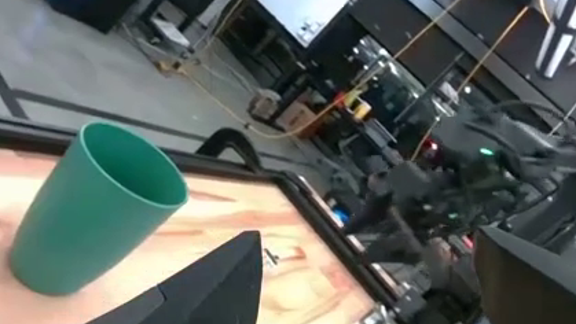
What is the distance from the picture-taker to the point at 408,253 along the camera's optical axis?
512 millimetres

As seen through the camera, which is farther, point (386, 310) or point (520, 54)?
point (520, 54)

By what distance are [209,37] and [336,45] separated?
1357 millimetres

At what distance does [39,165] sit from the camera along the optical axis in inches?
15.65

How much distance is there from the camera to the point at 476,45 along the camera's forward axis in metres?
4.27

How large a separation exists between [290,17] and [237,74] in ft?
3.47

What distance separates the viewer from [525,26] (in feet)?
13.67

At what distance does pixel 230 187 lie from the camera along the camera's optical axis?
66.7cm

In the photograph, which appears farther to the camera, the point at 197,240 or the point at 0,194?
the point at 197,240

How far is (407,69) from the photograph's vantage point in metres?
4.42

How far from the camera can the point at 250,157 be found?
2.448 ft

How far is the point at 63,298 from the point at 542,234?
66.0cm

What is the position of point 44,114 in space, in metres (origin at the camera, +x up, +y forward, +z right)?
(0.229, 2.255, -1.170)

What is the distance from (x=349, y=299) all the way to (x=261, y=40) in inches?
181.68

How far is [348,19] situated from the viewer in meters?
4.45

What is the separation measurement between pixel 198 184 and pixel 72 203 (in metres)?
0.33

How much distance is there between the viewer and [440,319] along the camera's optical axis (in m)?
0.70

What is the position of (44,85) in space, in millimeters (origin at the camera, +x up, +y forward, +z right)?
(403, 2466, -1278)

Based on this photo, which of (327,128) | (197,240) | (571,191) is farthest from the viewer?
(327,128)

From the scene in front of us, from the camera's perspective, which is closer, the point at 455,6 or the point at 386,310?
the point at 386,310

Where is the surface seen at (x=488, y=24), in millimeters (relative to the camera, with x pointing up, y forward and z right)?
(1358, 4228, 1974)

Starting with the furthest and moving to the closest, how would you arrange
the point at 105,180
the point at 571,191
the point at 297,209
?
the point at 297,209
the point at 571,191
the point at 105,180

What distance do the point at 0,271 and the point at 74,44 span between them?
10.676ft
